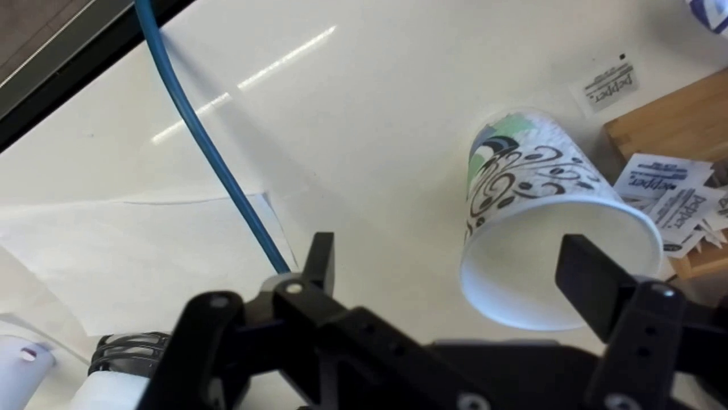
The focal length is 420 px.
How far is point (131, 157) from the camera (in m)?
0.32
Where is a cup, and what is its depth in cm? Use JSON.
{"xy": [542, 197], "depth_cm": 17.6}
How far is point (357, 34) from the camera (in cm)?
24.8
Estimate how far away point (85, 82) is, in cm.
29.2
